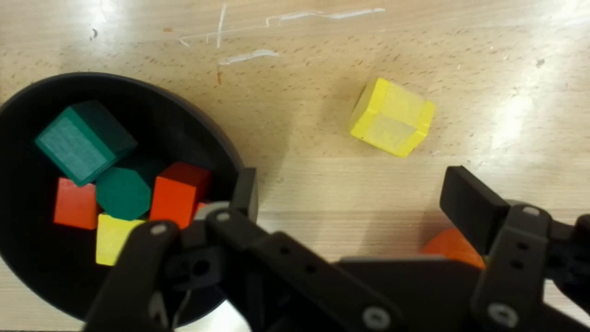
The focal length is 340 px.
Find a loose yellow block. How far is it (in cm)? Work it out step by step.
Position in the image: (392, 118)
Opposite edges: (377, 147), (406, 90)
Size in the image = sqrt((406 - 377)^2 + (147 - 90)^2) = 64 px
True size: about 3.9 cm
Distance from the camera = focal length * true size / size in the image = 340 * 3.9 / 64 = 20.7 cm
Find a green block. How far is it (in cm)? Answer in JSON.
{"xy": [76, 142], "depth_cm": 20.9}
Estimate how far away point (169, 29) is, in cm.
23.2
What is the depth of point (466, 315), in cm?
7.4
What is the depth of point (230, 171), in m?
0.25
